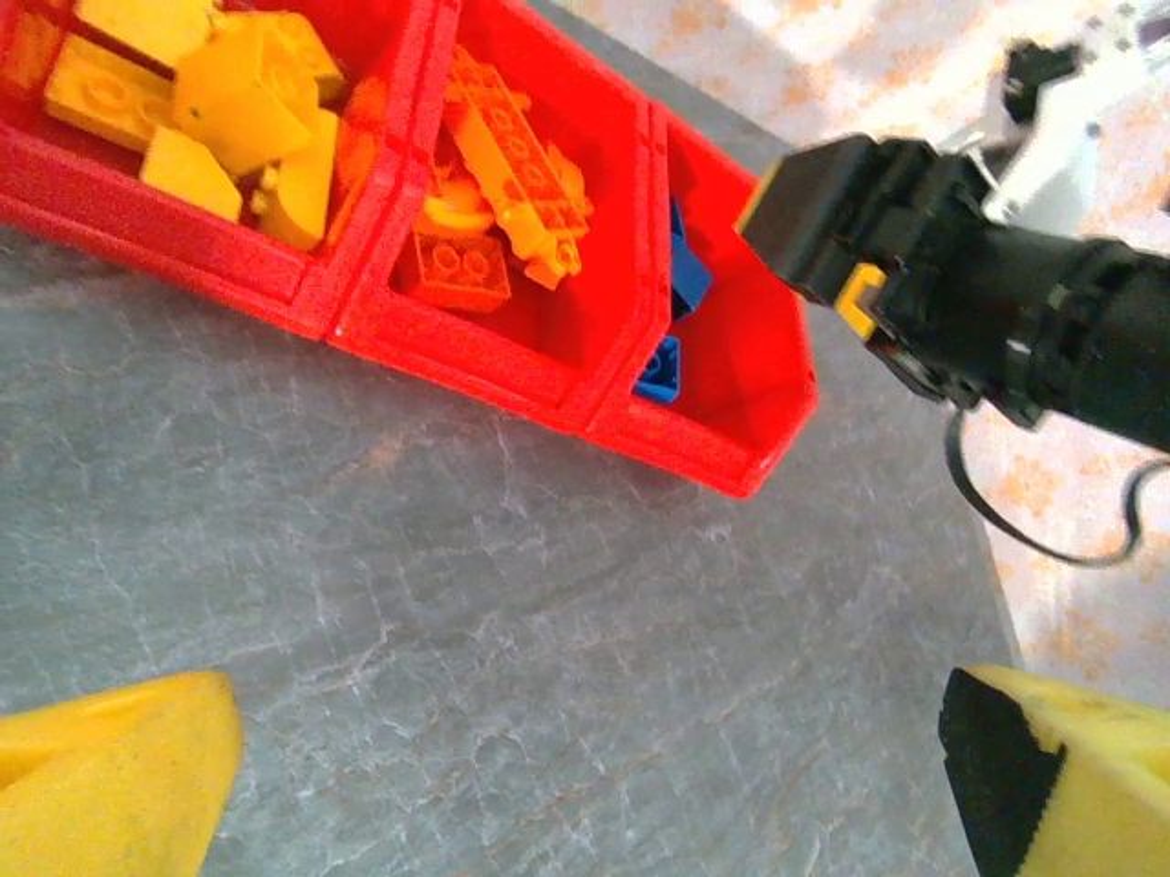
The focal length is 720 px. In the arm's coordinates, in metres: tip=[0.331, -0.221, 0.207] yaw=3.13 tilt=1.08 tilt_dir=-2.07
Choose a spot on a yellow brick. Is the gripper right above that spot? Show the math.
Yellow brick: at (99, 92)
Where the gripper would land: (200, 748)
Offset right in the picture ≈ -0.085 m
Offset up in the picture ≈ 0.218 m
Picture right, in the arm's axes = (cos(yaw), sin(yaw)) = (cos(3.13), sin(3.13)) = (-1.000, 0.012)
Picture up, in the arm's axes = (-sin(yaw), cos(yaw)) = (-0.012, -1.000)
Move = offset right × picture right + offset up × picture up = -0.085 × (-1.000, 0.012) + 0.218 × (-0.012, -1.000) = (0.082, -0.219) m
New position = tip + move = (0.331, -0.221) + (0.082, -0.219) = (0.413, -0.440) m
Distance to move = √(0.082² + (-0.219)²) = 0.234 m
Lined up (within 0.02 m)? 0.234 ≥ 0.02, so no
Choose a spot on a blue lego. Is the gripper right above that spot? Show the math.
Blue lego: at (660, 384)
Where the gripper would land: (200, 748)
Offset right in the picture ≈ 0.168 m
Offset up in the picture ≈ 0.171 m
Picture right, in the arm's axes = (cos(yaw), sin(yaw)) = (cos(3.13), sin(3.13)) = (-1.000, 0.012)
Picture up, in the arm's axes = (-sin(yaw), cos(yaw)) = (-0.012, -1.000)
Move = offset right × picture right + offset up × picture up = 0.168 × (-1.000, 0.012) + 0.171 × (-0.012, -1.000) = (-0.170, -0.169) m
New position = tip + move = (0.331, -0.221) + (-0.170, -0.169) = (0.161, -0.390) m
Distance to move = √((-0.170)² + (-0.169)²) = 0.240 m
Lined up (within 0.02 m)? 0.240 ≥ 0.02, so no
